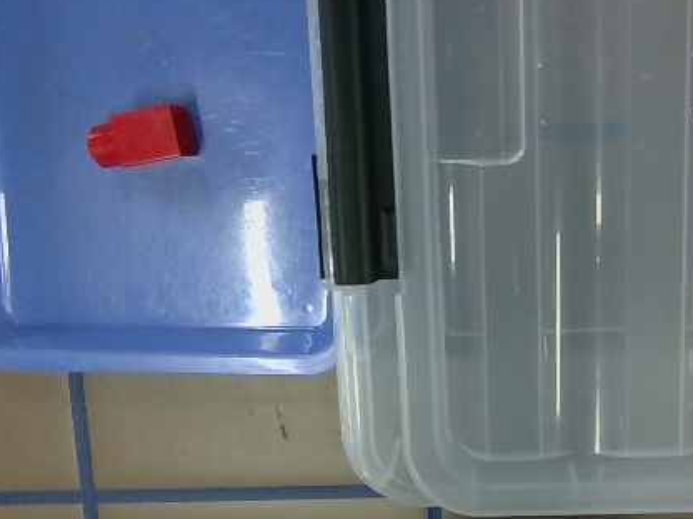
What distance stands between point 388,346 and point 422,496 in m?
0.067

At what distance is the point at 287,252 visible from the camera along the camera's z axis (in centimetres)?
50.5

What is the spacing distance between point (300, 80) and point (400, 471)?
258 millimetres

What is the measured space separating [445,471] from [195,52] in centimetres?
30.4

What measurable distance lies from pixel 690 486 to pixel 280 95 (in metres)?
0.325

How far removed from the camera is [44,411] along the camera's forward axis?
54.3 cm

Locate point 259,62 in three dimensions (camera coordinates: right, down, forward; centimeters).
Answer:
(-5.3, -12.2, 48.8)

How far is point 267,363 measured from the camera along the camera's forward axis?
494 mm

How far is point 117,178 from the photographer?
51.1 cm

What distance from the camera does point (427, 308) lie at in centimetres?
32.6

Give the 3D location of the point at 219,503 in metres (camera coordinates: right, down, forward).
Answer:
(-0.088, 0.169, 0.540)

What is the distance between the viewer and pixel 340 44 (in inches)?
12.27

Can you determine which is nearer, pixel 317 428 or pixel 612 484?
pixel 612 484

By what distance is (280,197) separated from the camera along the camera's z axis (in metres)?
0.500

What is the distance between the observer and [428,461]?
0.330 meters

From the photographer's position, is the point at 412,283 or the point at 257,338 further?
the point at 257,338

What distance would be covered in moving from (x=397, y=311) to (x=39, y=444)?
1.112ft

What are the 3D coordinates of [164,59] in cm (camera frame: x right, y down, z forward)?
(-11.2, -12.4, 49.5)

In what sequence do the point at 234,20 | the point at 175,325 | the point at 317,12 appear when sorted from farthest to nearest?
the point at 175,325 → the point at 234,20 → the point at 317,12

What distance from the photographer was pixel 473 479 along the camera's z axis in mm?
337

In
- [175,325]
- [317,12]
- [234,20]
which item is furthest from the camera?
[175,325]

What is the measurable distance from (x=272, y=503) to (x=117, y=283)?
0.182 metres
